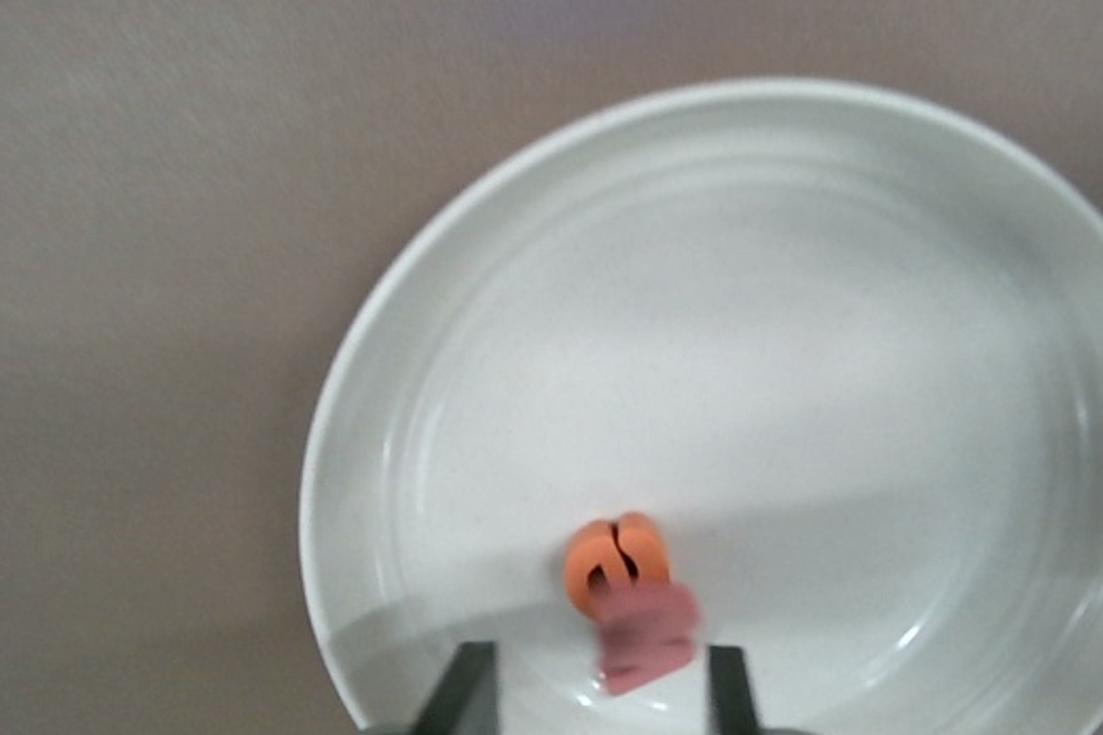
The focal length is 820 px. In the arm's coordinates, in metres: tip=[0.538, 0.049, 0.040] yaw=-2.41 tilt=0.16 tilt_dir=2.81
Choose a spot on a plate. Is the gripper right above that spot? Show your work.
Plate: pixel (797, 318)
Where the gripper would land: (602, 613)
Gap right in the image ≈ 0.047 m
Gap up in the image ≈ 0.068 m
Image right, in the arm's axes = (cos(yaw), sin(yaw)) = (cos(-2.41), sin(-2.41)) = (-0.744, -0.668)
Image up, in the arm's axes = (-sin(yaw), cos(yaw)) = (0.668, -0.744)
Move = gap right × image right + gap up × image up = 0.047 × (-0.744, -0.668) + 0.068 × (0.668, -0.744) = (0.010, -0.082) m
Goal = tip + move = (0.538, 0.049) + (0.010, -0.082) = (0.548, -0.033) m
Length of the move = √(0.010² + (-0.082)²) = 0.083 m
Lined up (within 0.02 m)? 0.083 ≥ 0.02, so no
